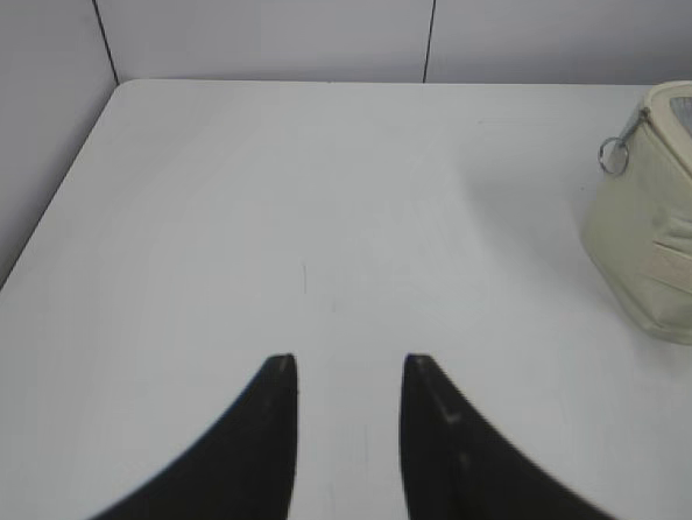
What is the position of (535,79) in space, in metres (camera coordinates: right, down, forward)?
(0.230, -0.219, 0.696)

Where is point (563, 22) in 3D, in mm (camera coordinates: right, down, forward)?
(243, -266, 642)

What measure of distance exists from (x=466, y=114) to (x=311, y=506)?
0.418 meters

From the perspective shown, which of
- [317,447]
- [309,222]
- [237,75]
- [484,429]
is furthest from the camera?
[237,75]

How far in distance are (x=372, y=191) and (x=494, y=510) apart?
0.448 metres

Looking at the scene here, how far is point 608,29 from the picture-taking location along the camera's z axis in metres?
0.650

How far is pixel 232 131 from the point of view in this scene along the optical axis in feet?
1.850

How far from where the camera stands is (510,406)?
14.60 inches

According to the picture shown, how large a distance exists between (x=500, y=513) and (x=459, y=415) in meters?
0.025

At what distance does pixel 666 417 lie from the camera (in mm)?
370

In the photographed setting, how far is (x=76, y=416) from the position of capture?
0.354 m

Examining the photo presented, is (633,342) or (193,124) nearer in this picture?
(633,342)

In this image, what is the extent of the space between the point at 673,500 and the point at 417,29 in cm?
50.7

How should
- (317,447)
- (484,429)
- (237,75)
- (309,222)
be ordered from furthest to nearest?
(237,75)
(309,222)
(317,447)
(484,429)

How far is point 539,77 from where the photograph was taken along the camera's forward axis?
693mm

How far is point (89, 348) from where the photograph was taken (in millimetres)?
387

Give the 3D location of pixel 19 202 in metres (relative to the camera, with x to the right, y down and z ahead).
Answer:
(-0.273, -0.048, 0.476)

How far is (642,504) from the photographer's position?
336mm

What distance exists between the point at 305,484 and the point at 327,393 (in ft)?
0.191

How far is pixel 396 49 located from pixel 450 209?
255 millimetres

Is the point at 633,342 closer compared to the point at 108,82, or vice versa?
the point at 633,342

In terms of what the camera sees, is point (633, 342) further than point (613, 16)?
No

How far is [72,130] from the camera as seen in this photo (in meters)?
0.565
